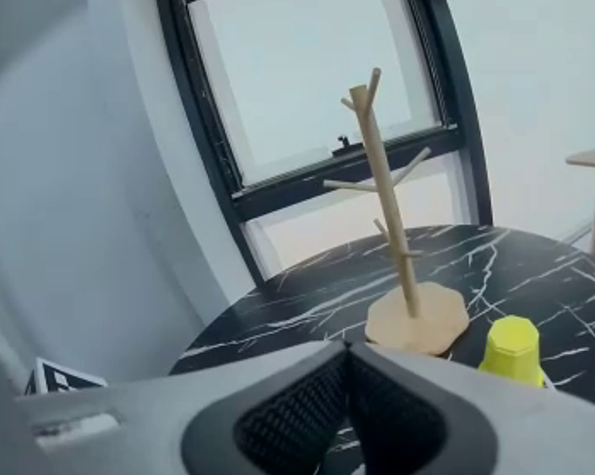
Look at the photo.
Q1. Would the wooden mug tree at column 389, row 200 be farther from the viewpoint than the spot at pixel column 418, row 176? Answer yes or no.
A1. No.

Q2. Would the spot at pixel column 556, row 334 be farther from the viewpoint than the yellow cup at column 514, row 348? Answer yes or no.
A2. Yes.

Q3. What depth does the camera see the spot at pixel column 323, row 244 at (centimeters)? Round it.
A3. 98 cm.

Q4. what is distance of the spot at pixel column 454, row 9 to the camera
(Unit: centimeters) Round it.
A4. 66 cm.

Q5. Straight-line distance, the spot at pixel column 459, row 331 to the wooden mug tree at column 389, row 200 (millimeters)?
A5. 205 mm.

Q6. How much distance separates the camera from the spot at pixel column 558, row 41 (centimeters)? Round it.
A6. 67 cm.

